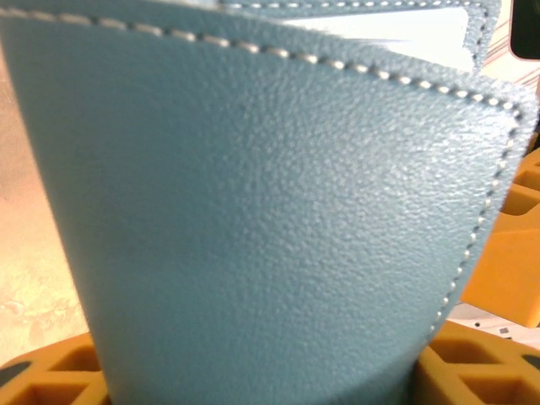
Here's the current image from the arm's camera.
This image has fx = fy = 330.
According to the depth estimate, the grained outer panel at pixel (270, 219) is 4.4 centimeters from the camera.
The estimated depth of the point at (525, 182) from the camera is 10.2 centimeters.
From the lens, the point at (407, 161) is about 4.5 centimeters away.
